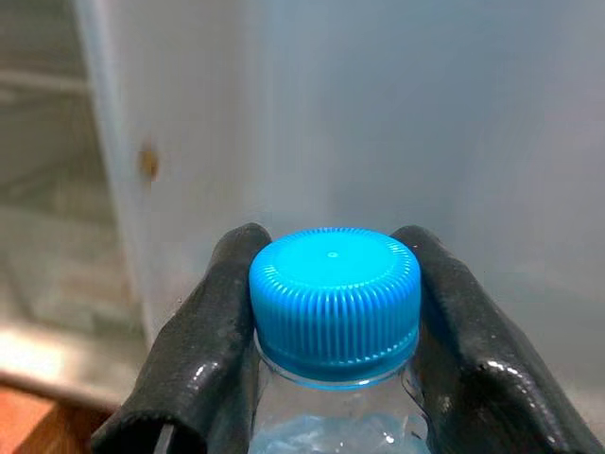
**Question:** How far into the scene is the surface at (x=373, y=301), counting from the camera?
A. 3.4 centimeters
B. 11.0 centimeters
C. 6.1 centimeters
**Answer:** C.

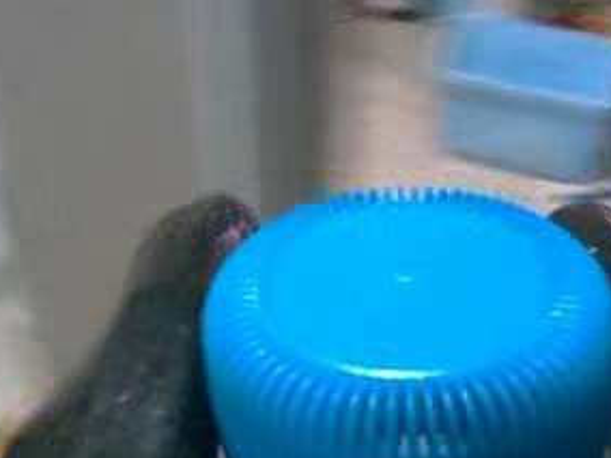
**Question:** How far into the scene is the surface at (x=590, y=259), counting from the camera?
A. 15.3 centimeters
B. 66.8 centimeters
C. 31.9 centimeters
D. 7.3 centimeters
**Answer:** D.

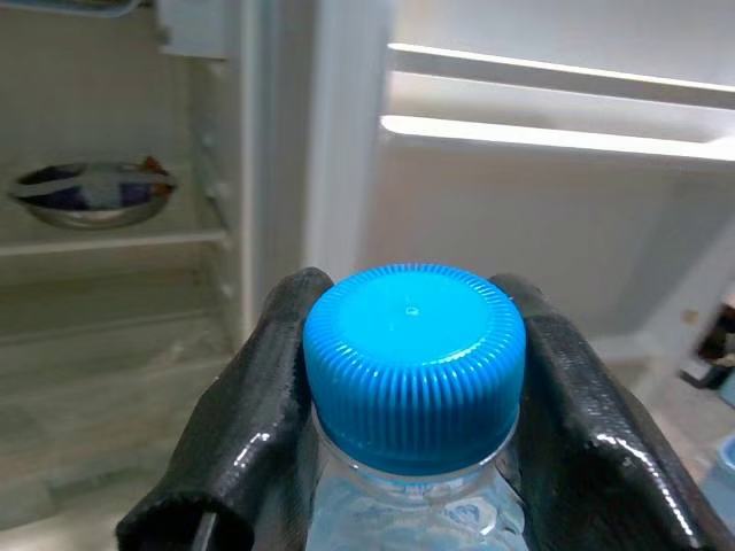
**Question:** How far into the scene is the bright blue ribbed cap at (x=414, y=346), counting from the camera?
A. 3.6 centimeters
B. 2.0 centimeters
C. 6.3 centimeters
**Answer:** C.

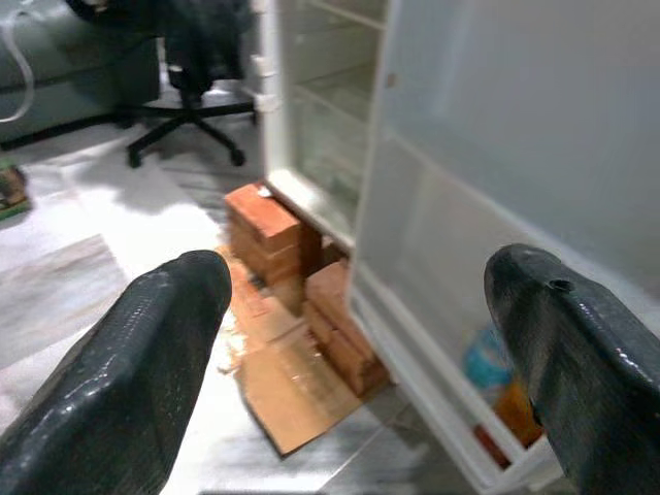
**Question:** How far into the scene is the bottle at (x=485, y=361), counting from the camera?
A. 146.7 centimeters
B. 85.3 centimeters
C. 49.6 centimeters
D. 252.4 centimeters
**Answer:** C.

